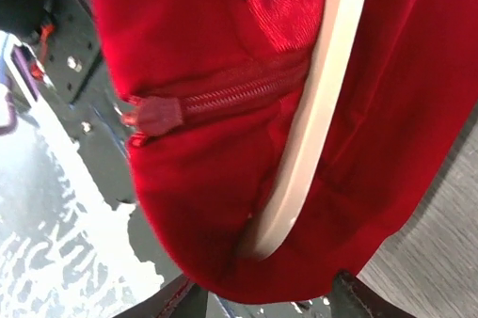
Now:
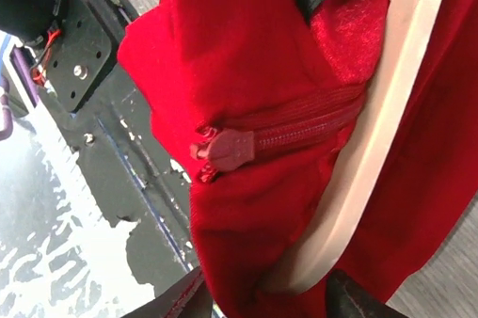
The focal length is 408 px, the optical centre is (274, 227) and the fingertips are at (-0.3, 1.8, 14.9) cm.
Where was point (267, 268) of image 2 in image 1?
[236, 235]
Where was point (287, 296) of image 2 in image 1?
[256, 260]
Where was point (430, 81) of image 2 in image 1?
[396, 43]
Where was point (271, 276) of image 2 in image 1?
[240, 242]
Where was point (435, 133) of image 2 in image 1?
[404, 94]
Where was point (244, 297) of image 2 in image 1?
[213, 263]
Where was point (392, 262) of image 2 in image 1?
[371, 225]
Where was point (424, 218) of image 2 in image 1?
[398, 178]
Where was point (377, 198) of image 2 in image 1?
[354, 164]
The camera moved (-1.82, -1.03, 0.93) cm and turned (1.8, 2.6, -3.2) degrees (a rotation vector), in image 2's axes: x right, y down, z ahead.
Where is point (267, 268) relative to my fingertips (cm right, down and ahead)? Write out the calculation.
Match in image 1: (236, 235)
Lens distortion: small
Corrected for the turn = (236, 235) rotated by (-1.8, -2.6, 3.2) degrees = (216, 245)
Shift in x = 216 - 267 = -51 px
Pixels from centre = 216 - 274 = -58 px
Depth = (focal length * move right - pixels from centre * move ahead) / shift = (408 * (-1.82) - (-58) * 0.93) / (-51) = (-742.56 - (-53.94)) / (-51) = -688.62 / (-51) = 13.5 cm
Right of the camera = (x - centre x) * depth / focal length = (267 - 274) * 13.5 / 408 = -0.2 cm
Down from the camera = (y - centre y) * depth / focal length = (268 - 227) * 13.5 / 408 = 1.4 cm
Offset = (right, down, depth) - fingertips = (-0.2, 1.4, 13.5) - (-0.3, 1.8, 14.9) = (0.1, -0.4, -1.4) cm
Would closing now pinch that exact spot? maybe
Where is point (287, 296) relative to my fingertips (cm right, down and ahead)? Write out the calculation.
Match in image 1: (256, 260)
Lens distortion: small
Corrected for the turn = (256, 260) rotated by (-1.8, -2.6, 3.2) degrees = (235, 271)
Shift in x = 235 - 287 = -52 px
Pixels from centre = 235 - 274 = -39 px
Depth = (focal length * move right - pixels from centre * move ahead) / shift = (408 * (-1.82) - (-39) * 0.93) / (-52) = (-742.56 - (-36.27)) / (-52) = -706.29 / (-52) = 13.6 cm
Right of the camera = (x - centre x) * depth / focal length = (287 - 274) * 13.6 / 408 = 0.4 cm
Down from the camera = (y - centre y) * depth / focal length = (296 - 227) * 13.6 / 408 = 2.3 cm
Offset = (right, down, depth) - fingertips = (0.4, 2.3, 13.6) - (-0.3, 1.8, 14.9) = (0.7, 0.5, -1.3) cm
Would closing now pinch that exact spot? yes
